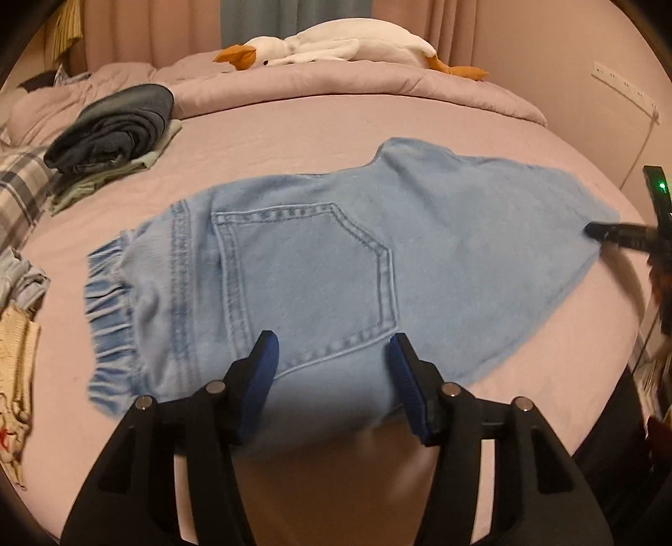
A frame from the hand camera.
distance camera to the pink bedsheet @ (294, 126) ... 31.5cm
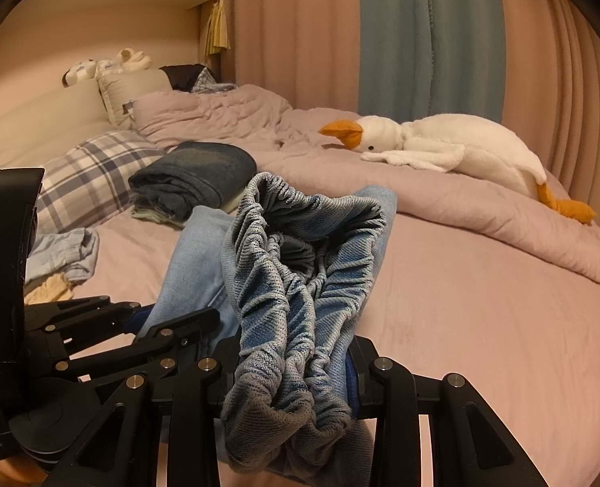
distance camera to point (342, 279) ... 11.1cm
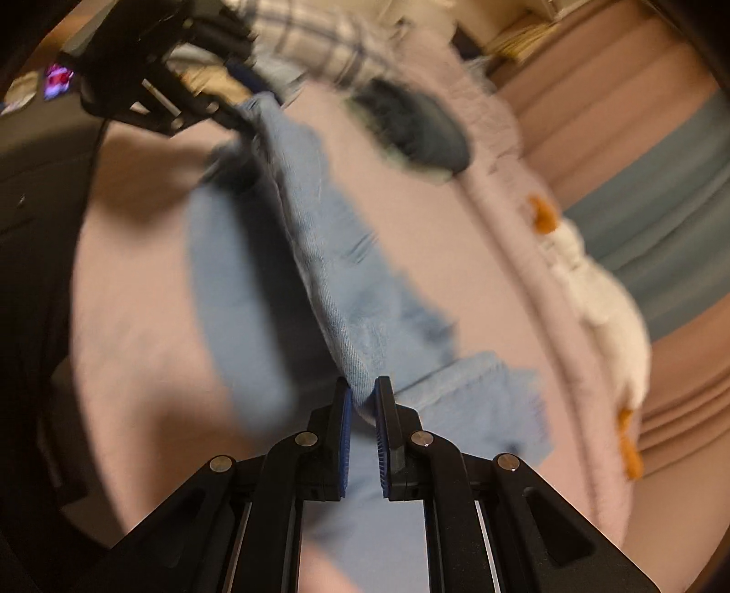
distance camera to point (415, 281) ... 27.9cm
